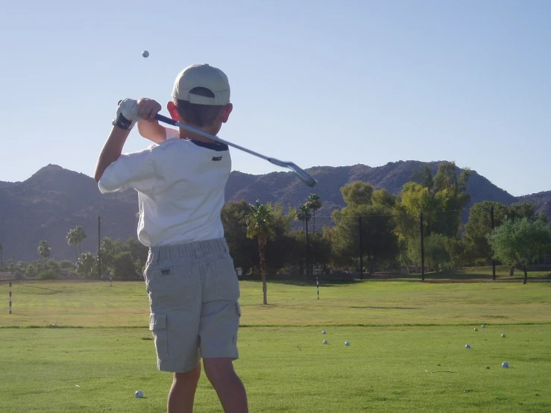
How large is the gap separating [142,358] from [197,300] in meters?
6.54

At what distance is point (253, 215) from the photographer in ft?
178

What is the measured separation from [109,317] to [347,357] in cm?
1933

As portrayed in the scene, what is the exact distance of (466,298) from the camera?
47.8 m

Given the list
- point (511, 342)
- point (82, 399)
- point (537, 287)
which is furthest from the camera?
point (537, 287)

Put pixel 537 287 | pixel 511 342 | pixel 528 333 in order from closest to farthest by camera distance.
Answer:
pixel 511 342
pixel 528 333
pixel 537 287

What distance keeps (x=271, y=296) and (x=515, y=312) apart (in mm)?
28681

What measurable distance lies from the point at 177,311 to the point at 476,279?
77.3m

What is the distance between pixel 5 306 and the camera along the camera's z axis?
37.8m

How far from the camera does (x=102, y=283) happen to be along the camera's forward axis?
76.7m

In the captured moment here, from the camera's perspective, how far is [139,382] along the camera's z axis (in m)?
7.39

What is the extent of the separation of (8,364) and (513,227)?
61.9 meters

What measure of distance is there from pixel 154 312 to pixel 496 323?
20.7 meters

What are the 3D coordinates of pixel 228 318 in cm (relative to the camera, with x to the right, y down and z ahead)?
(-27, 64, 397)

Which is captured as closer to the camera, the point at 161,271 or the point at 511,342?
the point at 161,271

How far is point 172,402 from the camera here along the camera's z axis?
4180 mm

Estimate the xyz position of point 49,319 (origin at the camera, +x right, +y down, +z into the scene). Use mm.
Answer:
(-8641, 4321, 26766)

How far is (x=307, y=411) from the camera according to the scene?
569 cm

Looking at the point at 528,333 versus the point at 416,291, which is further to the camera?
the point at 416,291

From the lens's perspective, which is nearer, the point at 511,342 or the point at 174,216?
the point at 174,216

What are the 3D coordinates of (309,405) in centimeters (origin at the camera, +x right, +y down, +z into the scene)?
(29, 170, 599)

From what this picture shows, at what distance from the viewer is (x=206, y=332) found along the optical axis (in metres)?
3.92

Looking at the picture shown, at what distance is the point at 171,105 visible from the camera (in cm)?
420
